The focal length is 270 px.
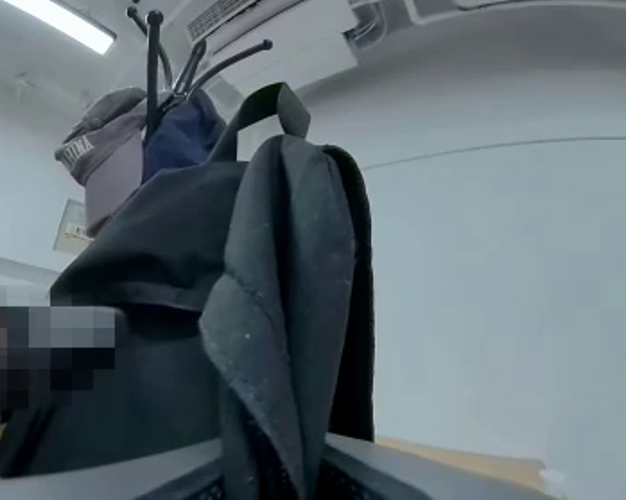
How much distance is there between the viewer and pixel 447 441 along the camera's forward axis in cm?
88.4

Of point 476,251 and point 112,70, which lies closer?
point 476,251

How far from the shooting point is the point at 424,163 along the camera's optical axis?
1371mm

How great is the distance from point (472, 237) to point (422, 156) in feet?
1.678

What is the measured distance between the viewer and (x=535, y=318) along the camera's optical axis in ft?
2.955

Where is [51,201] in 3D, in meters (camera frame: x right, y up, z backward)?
(-2.475, 0.584, -1.964)

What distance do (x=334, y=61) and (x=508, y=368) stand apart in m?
1.874

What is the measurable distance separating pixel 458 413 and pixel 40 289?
10.896ft

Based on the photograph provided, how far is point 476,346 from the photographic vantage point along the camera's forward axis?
3.209ft

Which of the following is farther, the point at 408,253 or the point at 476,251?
the point at 408,253

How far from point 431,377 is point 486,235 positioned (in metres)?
0.653

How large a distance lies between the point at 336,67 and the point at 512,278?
1560 millimetres

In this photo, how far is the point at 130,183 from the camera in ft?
1.004

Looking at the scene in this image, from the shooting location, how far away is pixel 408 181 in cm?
138.1

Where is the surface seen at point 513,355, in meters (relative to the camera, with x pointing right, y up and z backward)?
(0.801, -0.380, -0.894)

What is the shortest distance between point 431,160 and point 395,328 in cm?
86.6

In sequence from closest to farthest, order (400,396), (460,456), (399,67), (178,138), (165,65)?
(178,138), (165,65), (460,456), (400,396), (399,67)

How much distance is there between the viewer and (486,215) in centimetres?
113.3

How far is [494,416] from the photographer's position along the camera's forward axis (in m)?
0.843

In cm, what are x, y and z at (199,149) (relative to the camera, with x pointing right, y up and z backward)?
(-14.9, 14.0, -34.7)

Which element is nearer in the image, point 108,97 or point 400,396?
point 108,97

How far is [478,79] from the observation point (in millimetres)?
1364

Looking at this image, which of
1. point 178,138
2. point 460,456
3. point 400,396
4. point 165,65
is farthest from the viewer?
point 400,396
